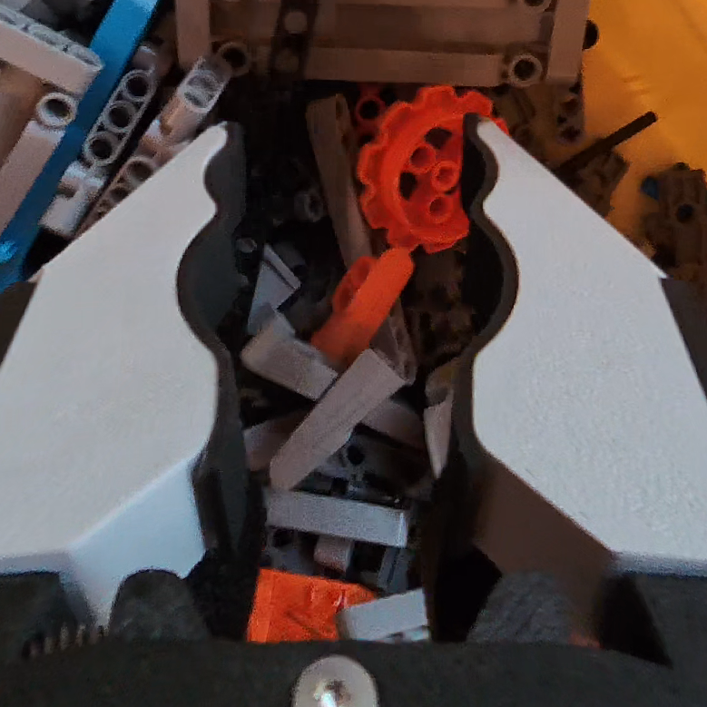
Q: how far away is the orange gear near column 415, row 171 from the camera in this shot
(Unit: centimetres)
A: Approximately 15.7 centimetres.
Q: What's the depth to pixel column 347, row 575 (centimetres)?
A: Close to 19.4 centimetres.
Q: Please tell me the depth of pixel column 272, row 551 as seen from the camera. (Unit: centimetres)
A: About 19.1 centimetres.
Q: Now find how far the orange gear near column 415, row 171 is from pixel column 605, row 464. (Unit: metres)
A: The distance is about 0.098 metres.
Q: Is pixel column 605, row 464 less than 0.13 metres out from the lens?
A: yes
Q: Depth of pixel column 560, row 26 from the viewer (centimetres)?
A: About 14.5 centimetres from the camera.
